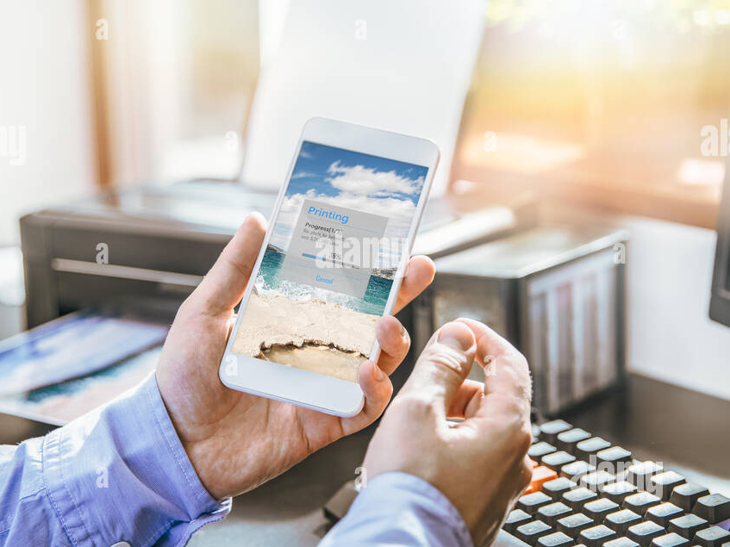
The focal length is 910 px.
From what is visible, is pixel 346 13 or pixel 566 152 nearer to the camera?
pixel 346 13

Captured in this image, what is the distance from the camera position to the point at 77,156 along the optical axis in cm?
176

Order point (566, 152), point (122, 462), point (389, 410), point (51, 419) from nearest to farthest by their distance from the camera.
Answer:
1. point (389, 410)
2. point (122, 462)
3. point (51, 419)
4. point (566, 152)

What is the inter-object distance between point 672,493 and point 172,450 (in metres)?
0.33

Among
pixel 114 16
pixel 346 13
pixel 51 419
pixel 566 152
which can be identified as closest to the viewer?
pixel 51 419

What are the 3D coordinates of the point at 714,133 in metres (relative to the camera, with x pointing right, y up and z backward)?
(0.40, 0.16, -1.05)

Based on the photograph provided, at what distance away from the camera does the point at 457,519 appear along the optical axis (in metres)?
0.44

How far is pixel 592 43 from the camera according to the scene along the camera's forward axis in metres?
1.08

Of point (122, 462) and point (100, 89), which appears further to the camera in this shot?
point (100, 89)

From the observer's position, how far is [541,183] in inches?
43.8

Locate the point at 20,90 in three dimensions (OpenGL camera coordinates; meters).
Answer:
(-0.66, 0.35, -1.75)

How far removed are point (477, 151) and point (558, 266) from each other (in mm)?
504

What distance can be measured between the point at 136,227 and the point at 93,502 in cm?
38

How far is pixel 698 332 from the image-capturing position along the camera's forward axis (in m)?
0.96

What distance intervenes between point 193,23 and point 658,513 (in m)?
1.30

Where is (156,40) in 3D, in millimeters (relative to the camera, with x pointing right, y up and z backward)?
(-370, 413, -1621)

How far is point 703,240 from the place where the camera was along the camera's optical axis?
944mm

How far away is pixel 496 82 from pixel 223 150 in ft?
1.92

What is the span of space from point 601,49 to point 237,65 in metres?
0.68

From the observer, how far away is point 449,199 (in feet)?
3.20

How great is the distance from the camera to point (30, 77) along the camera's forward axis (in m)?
1.75

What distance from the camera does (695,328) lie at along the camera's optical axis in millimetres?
962

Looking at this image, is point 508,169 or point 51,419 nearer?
point 51,419
